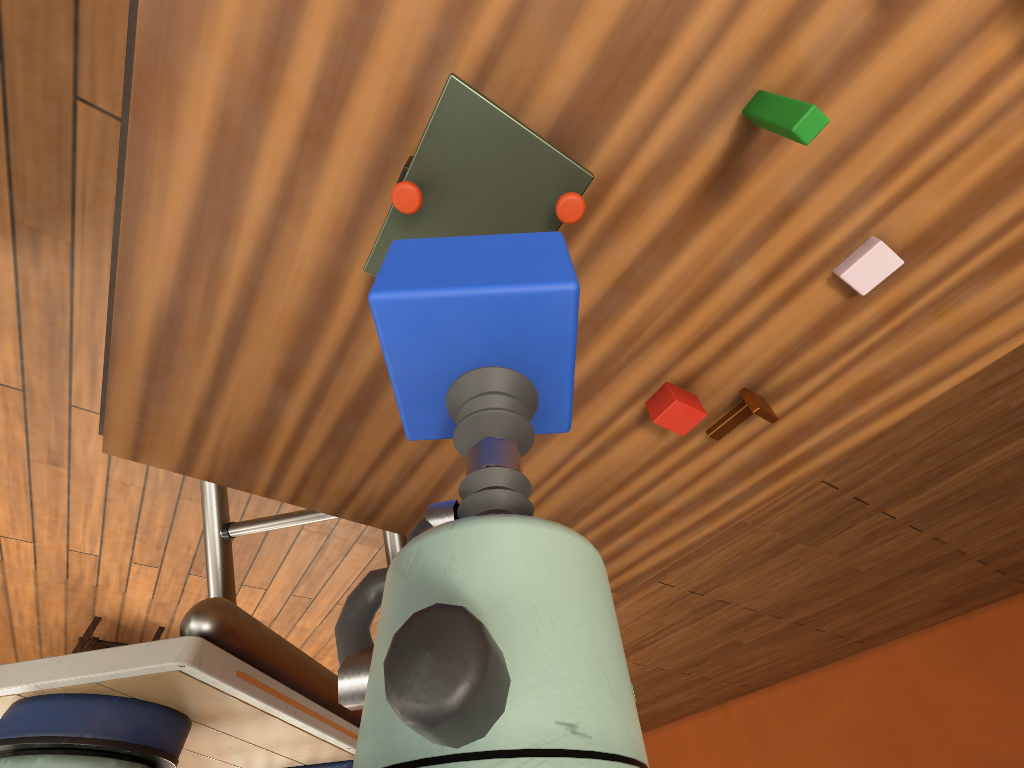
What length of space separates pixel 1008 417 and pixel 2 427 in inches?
142.28

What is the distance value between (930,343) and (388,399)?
619 mm

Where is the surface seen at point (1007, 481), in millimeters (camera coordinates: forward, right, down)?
(1968, 2194, 432)

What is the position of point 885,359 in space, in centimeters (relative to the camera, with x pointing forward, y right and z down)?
(51.3, 43.1, -2.8)

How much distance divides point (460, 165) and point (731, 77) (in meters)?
0.213

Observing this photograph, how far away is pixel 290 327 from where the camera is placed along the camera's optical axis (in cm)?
45.0

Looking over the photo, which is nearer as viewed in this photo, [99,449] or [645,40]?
[645,40]

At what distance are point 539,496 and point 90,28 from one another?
4.003ft

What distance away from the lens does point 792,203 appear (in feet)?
1.289

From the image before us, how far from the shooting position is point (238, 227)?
384 mm

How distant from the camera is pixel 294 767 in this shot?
66.9cm

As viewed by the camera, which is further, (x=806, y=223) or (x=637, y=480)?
(x=637, y=480)

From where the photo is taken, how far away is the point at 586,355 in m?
0.490

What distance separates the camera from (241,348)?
0.463 m

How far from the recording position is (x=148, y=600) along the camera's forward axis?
2294mm

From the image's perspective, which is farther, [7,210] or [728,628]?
[728,628]

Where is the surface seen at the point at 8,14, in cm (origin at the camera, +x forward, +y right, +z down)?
(83.7, -94.9, -69.6)

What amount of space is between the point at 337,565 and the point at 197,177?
2169 millimetres

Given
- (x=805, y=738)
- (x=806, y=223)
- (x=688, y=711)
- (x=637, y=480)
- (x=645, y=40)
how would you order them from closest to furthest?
(x=645, y=40)
(x=806, y=223)
(x=637, y=480)
(x=805, y=738)
(x=688, y=711)

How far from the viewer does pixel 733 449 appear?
1.979ft

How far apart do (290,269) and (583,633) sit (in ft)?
1.423

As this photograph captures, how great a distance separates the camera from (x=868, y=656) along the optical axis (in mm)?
3236

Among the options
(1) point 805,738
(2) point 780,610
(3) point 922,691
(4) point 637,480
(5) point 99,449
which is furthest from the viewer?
(1) point 805,738
